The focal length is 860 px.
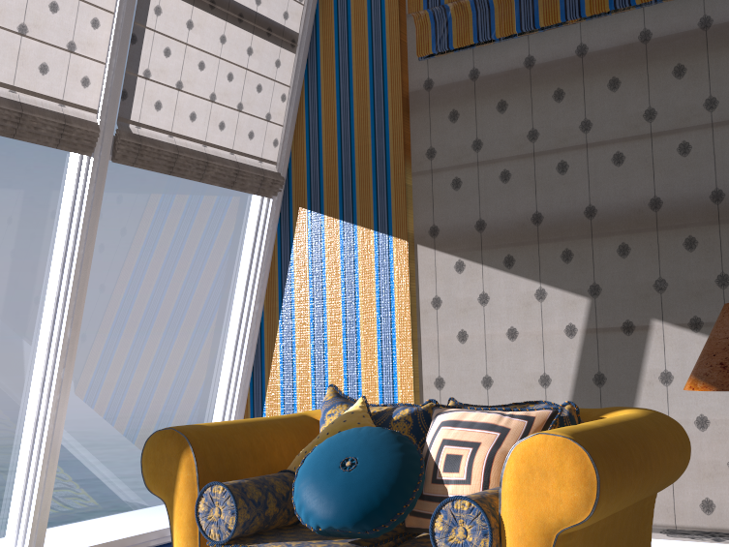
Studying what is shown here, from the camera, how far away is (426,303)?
201 inches

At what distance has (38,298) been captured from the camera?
1068 inches

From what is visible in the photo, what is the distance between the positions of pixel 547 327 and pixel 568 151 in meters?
0.98

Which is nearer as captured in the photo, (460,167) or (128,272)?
(460,167)

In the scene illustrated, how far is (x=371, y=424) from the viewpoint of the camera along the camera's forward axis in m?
3.28

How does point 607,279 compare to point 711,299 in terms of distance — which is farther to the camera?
point 607,279

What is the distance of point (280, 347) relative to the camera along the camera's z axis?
566 cm

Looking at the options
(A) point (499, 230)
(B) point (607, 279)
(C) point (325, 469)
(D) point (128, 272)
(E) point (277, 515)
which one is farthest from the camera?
(D) point (128, 272)

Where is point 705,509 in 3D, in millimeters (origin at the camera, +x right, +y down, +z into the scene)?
(1688, 1170, 4153)

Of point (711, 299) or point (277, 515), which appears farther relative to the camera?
point (711, 299)

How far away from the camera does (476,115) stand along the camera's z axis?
503cm

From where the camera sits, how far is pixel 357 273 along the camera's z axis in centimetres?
537

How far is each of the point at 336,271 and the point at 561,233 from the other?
150 cm

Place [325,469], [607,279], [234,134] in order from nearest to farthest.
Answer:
[325,469] → [607,279] → [234,134]

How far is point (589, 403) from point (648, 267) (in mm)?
784

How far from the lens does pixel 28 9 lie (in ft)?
13.4

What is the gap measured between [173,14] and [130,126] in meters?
0.68

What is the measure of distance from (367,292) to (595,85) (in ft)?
5.98

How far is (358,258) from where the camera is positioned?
17.6 ft

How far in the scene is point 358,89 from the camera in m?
5.47

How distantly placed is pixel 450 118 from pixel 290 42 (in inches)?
48.5

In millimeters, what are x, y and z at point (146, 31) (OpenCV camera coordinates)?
(-1156, -1287, 4658)

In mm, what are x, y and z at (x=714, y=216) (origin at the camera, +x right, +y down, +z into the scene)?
(1761, -288, 4233)
